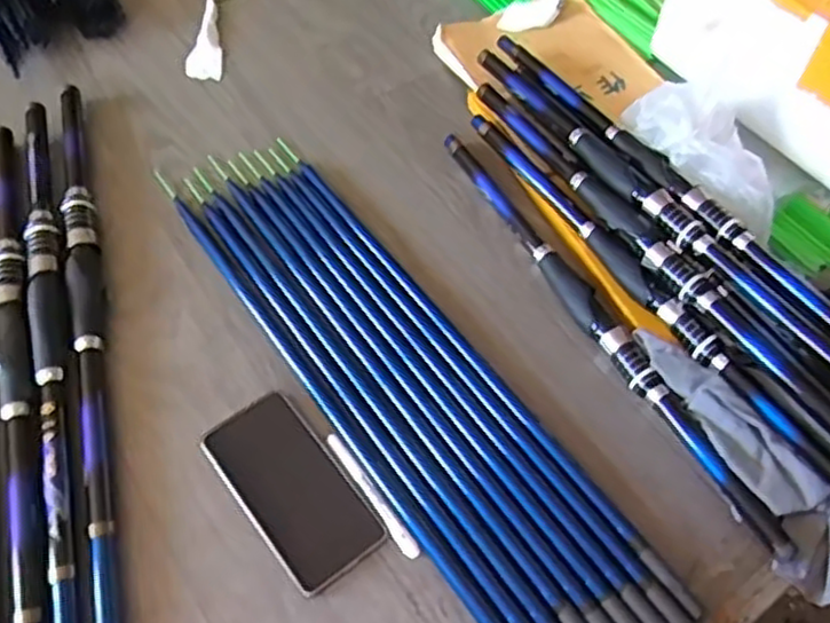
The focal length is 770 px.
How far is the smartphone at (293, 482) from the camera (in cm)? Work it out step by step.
Edges: (239, 410), (351, 568)
True size parallel to the image plane ≈ 15.2 cm
Size in pixels = √((351 - 239)² + (568 - 410)²) = 194 px
Distance = focal length · true size / size in pixels = 770 · 15.2 / 194 = 60.3 cm
